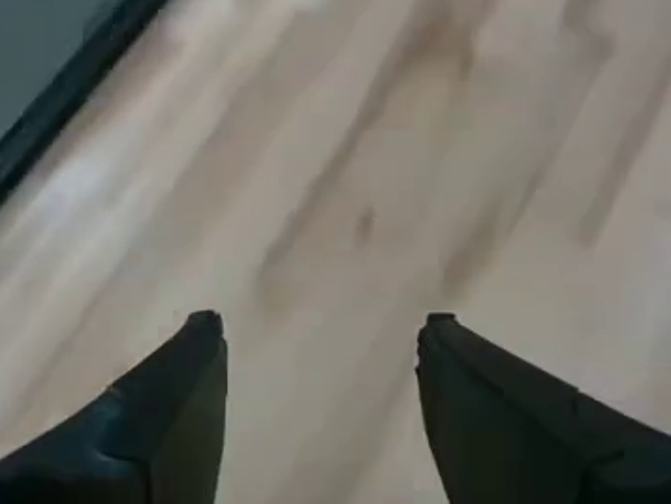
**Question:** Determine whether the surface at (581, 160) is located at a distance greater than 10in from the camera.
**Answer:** Yes

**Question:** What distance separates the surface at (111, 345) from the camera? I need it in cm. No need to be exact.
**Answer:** 41cm from the camera.

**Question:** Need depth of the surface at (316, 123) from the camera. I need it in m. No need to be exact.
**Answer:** 0.45m from the camera.

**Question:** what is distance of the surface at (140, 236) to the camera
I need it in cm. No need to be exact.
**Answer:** It's 44cm away.

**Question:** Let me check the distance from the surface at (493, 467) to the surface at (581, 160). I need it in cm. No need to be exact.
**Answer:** Roughly 36cm.

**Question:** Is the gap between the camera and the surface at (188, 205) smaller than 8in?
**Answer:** No

